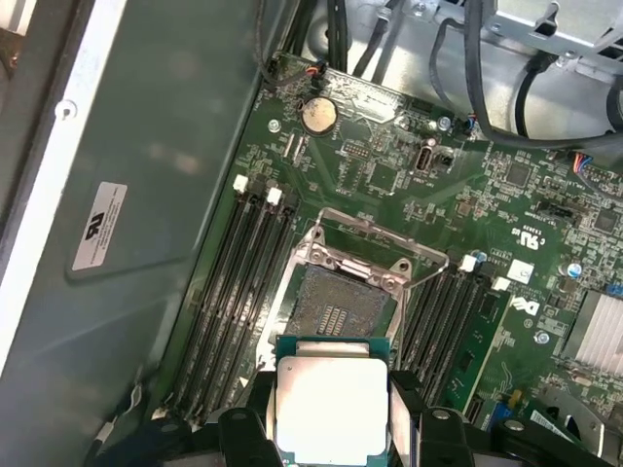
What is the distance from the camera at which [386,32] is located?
243mm

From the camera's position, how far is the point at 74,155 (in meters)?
0.088

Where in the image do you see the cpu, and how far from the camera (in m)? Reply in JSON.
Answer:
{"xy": [331, 405], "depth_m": 0.149}

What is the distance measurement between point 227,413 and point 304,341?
47mm

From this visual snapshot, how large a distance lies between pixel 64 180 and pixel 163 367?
185 mm

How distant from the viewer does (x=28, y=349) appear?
114 mm

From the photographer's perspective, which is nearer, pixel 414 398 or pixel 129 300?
pixel 414 398

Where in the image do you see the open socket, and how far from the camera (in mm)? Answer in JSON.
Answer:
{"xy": [342, 306], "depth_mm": 233}

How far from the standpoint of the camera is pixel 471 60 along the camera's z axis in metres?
0.170

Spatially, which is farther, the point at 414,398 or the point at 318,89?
the point at 318,89

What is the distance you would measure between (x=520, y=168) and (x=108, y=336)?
0.236 meters

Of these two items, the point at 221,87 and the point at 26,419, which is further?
the point at 221,87

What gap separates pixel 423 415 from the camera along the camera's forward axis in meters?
0.112

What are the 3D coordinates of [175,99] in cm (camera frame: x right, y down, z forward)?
(-5.1, -5.3, 14.6)

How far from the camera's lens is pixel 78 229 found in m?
0.117

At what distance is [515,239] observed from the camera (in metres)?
0.230

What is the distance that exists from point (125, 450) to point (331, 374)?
7.6cm

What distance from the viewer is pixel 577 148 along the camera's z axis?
0.713 feet

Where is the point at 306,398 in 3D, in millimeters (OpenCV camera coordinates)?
(-1, 62, 149)
